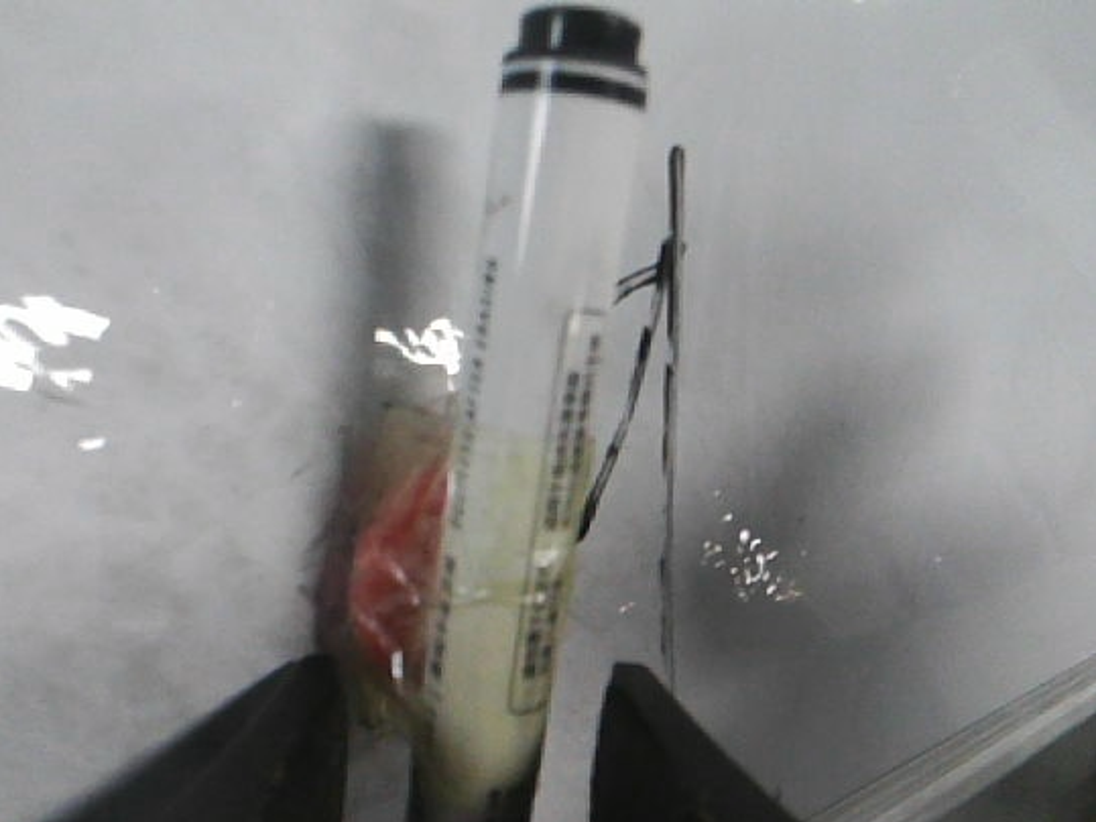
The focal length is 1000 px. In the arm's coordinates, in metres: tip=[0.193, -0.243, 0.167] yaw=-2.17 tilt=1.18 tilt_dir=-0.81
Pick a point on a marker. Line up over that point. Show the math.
Marker: at (572, 106)
Where the gripper would land: (467, 732)
Error right in the image ≈ -0.021 m (as if seen from straight overhead; perspective puts the point's pixel right of the landing spot)
Error up in the image ≈ 0.034 m
Image right, in the arm's axes = (cos(yaw), sin(yaw)) = (cos(-2.17), sin(-2.17)) = (-0.564, -0.826)
Image up, in the arm's axes = (-sin(yaw), cos(yaw)) = (0.826, -0.564)
Move = error right × image right + error up × image up = -0.021 × (-0.564, -0.826) + 0.034 × (0.826, -0.564) = (0.040, -0.002) m
Goal = tip + move = (0.193, -0.243) + (0.040, -0.002) = (0.233, -0.245) m
Distance to move = √(0.040² + (-0.002)²) = 0.040 m
Lined up already (within 0.02 m)? 0.040 ≥ 0.02, so no
